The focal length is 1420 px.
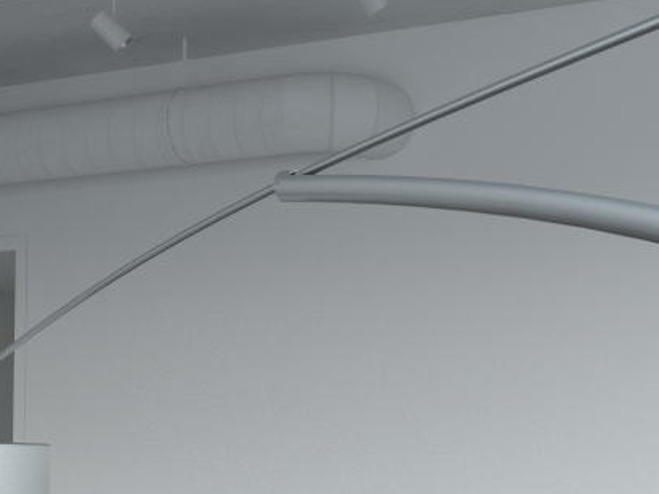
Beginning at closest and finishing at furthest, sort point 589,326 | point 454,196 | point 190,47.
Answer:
point 454,196
point 589,326
point 190,47

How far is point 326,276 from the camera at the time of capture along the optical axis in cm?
593

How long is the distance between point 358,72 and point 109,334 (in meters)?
1.60

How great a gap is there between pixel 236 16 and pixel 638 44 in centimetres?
157

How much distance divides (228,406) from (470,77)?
5.56 ft

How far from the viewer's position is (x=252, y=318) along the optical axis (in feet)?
19.8

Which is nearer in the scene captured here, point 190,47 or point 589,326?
point 589,326

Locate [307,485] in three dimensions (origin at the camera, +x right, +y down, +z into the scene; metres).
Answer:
(-0.09, 0.98, 5.83)

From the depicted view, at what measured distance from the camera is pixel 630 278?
5.39 metres

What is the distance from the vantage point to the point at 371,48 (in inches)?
236

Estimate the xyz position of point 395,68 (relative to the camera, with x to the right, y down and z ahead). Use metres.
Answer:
(0.27, -0.73, 5.93)

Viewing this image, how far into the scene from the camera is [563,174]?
5.56m

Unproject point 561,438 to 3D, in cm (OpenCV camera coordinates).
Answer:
(89, 73, 541)

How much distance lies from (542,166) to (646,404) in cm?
101

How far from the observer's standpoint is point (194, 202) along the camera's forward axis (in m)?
6.25

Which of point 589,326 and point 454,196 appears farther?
point 589,326

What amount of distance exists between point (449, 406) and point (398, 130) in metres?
4.46

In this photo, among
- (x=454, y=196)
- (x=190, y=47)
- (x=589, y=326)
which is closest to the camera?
(x=454, y=196)

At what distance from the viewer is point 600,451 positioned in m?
5.34

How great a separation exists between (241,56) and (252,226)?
2.46 ft

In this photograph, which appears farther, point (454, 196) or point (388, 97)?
point (388, 97)

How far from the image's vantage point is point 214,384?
608 centimetres

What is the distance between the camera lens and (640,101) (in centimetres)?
548
